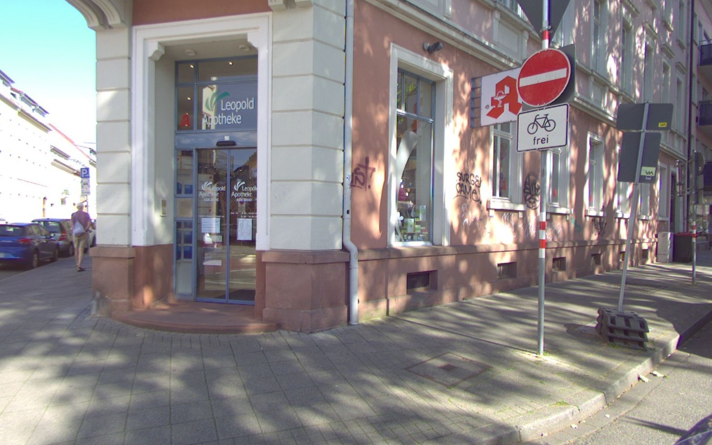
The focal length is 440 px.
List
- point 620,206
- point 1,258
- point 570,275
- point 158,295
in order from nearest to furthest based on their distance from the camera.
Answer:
point 158,295, point 570,275, point 1,258, point 620,206

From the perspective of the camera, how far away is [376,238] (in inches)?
241

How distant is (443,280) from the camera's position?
7109 mm

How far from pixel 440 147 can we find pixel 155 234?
4586 mm

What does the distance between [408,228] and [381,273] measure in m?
1.42

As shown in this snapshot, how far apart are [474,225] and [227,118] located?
449 cm

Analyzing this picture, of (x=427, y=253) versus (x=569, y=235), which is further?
(x=569, y=235)

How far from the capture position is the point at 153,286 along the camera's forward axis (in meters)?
5.86

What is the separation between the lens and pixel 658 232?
1678 centimetres

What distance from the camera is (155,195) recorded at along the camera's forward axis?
236 inches

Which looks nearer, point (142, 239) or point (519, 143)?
point (519, 143)

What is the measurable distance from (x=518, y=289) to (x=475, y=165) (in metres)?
2.56

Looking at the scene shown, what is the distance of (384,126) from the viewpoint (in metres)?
6.16

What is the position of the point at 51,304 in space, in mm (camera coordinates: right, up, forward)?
(-4688, -1208, 6551)

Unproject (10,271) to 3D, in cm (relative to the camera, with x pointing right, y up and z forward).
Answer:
(-1021, -138, 1248)

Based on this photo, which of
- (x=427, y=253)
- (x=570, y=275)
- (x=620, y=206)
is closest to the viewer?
(x=427, y=253)

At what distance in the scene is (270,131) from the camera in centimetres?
538

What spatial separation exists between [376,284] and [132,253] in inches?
128

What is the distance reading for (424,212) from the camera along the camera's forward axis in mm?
7426

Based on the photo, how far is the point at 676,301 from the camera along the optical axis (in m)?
8.36

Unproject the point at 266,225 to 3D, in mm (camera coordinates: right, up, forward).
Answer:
(-1098, -30, 5378)

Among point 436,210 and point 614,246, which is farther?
point 614,246

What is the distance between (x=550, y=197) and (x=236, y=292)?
7153 mm
